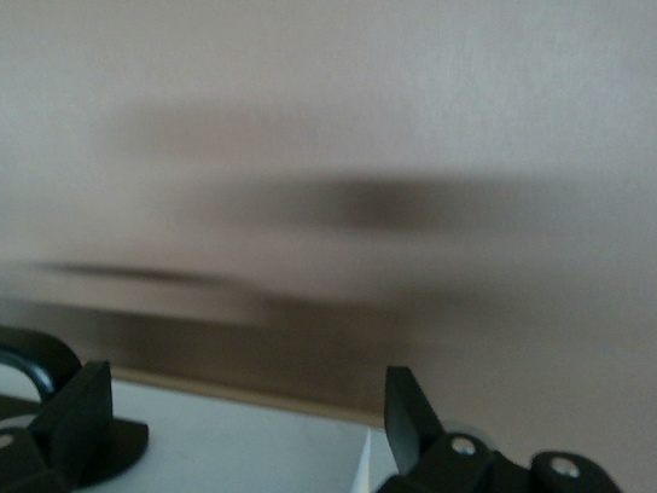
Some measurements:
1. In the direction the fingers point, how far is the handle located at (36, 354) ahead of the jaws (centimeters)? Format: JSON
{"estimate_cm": 3}
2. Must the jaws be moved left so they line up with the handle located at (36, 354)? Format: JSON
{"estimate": true}
